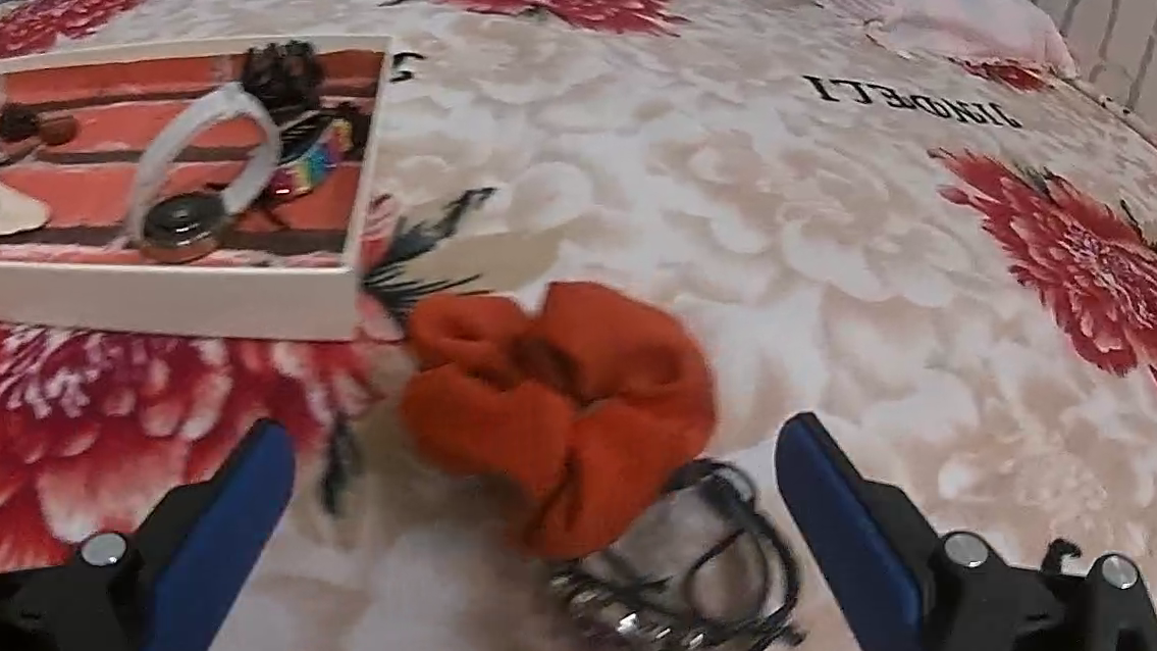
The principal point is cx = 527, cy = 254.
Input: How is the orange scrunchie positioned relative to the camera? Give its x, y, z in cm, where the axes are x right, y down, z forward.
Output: (0.8, 3.9, 16.3)
